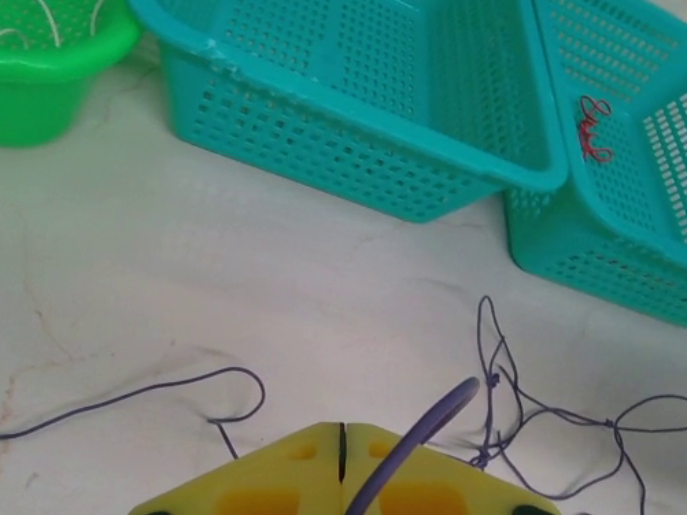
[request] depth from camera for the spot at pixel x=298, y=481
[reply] 7.2 cm
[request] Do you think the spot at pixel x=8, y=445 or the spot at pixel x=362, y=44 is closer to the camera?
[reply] The spot at pixel x=8, y=445
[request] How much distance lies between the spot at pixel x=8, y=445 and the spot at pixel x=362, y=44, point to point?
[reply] 40.1 cm
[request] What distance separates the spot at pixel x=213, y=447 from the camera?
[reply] 26.1 cm
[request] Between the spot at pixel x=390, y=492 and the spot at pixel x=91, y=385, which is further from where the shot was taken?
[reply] The spot at pixel x=91, y=385
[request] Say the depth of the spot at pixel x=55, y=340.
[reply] 25.6 cm
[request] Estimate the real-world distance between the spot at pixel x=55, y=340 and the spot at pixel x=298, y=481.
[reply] 22.7 cm
